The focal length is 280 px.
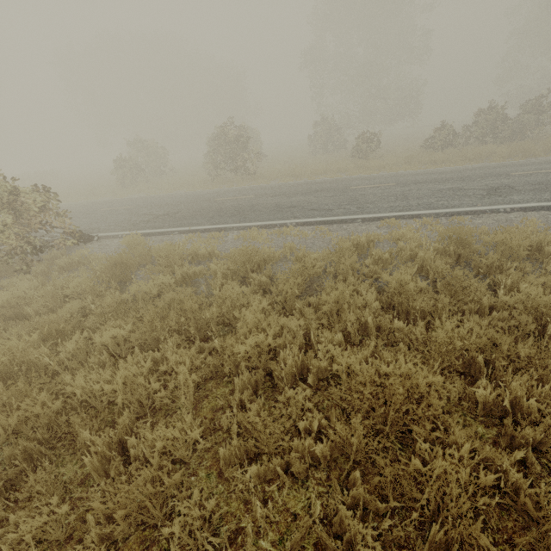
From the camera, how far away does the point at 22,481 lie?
279cm

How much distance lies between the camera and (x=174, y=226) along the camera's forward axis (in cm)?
945

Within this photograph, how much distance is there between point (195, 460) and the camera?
9.25 feet

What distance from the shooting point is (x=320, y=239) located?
734cm

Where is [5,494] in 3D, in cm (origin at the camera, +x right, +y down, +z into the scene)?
(-267, 217, 272)

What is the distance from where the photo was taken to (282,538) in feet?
7.22

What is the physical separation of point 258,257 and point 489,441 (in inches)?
172

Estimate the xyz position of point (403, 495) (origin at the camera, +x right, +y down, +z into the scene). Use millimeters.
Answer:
(1097, 1887, 2363)

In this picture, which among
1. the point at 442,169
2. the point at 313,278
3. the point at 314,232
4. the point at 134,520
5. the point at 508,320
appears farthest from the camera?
the point at 442,169

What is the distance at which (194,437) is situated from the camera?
8.55 ft

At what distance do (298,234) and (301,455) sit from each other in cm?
601

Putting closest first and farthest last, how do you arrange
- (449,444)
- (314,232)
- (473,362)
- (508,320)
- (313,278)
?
1. (449,444)
2. (473,362)
3. (508,320)
4. (313,278)
5. (314,232)

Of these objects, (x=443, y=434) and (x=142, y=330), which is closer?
(x=443, y=434)

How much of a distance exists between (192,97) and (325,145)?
97.9 ft

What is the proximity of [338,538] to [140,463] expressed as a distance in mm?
1937

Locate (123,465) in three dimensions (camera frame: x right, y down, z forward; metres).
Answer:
(-1.51, 1.88, 2.73)

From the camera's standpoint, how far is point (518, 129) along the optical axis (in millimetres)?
17844

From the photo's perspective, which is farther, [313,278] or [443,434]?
[313,278]

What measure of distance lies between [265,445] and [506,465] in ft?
6.72

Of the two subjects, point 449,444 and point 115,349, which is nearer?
point 449,444
